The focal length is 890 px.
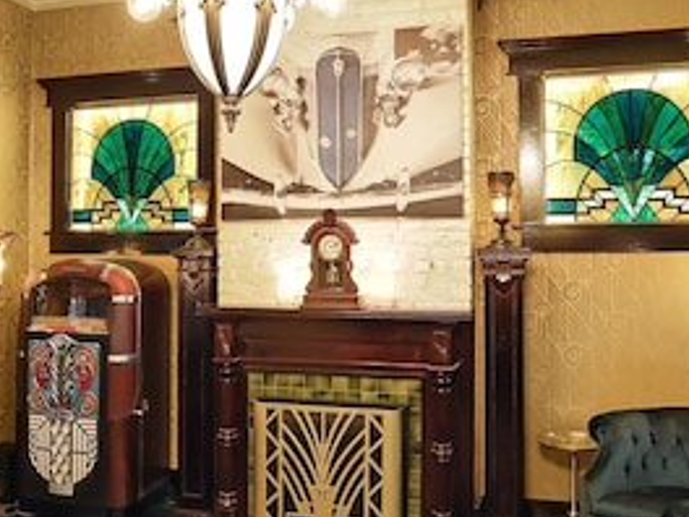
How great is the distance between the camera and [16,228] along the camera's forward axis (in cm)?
571

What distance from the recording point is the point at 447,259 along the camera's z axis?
486cm

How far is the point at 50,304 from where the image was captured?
5105 mm

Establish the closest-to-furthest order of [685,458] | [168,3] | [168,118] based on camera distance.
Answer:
[168,3] < [685,458] < [168,118]

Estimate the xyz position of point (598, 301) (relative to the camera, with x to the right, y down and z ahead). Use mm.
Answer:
(1376, 232, 5073)

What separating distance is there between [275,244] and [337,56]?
1124 mm

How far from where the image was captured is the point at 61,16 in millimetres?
5879

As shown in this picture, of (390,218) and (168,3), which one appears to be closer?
(168,3)

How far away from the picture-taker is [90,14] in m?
5.81

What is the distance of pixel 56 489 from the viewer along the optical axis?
5.01 meters

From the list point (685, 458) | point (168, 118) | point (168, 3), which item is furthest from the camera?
point (168, 118)

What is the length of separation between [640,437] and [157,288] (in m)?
2.85

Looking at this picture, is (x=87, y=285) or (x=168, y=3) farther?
(x=87, y=285)

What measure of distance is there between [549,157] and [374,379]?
1616mm

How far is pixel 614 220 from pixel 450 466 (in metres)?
1.64

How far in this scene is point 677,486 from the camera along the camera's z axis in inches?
175

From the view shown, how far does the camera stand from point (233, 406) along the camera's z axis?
495 centimetres

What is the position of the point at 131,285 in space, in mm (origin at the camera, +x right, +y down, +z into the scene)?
(-1245, 159, 5057)

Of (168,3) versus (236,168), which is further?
(236,168)

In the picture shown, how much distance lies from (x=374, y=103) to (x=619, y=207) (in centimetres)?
148

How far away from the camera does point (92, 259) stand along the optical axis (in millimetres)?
5324

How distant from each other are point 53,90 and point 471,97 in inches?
111

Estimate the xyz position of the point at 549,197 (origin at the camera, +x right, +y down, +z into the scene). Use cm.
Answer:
(114, -35, 517)
